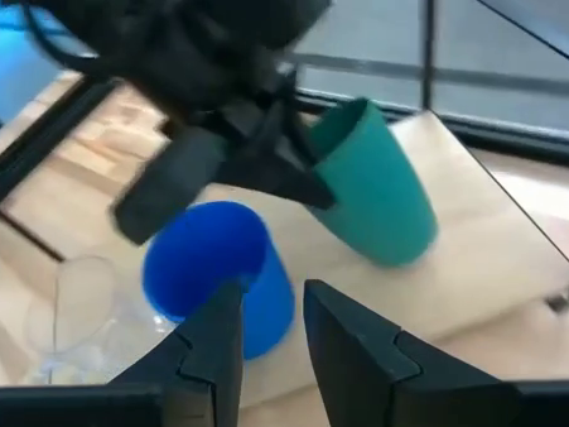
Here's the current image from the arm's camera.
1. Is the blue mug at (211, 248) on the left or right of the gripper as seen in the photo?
Left.
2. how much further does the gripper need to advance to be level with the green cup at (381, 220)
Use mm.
148mm.
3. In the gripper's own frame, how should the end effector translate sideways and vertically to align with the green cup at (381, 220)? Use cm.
Right by 7.6cm, down by 3.2cm.
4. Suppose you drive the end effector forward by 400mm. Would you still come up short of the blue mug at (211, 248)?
No.
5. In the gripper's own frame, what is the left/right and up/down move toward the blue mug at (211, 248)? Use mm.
Left by 35mm, down by 65mm.
